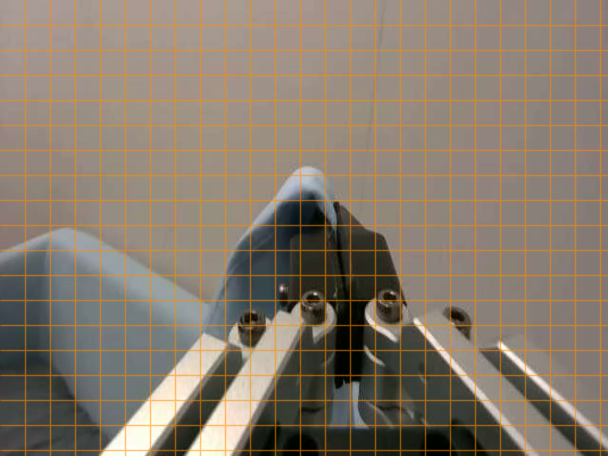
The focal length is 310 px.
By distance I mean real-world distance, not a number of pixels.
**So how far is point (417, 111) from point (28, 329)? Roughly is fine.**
They're about 1.43m apart.

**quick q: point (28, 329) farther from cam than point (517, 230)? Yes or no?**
yes

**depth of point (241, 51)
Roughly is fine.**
Looks like 0.81m.

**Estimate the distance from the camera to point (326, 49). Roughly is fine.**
That's 0.68m.

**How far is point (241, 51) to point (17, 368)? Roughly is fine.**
That's roughly 1.16m.

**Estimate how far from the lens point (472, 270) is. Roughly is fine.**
0.54m or so.

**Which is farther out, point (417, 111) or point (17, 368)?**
Point (17, 368), I'd say.

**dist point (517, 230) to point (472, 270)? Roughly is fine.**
Estimated: 0.08m.

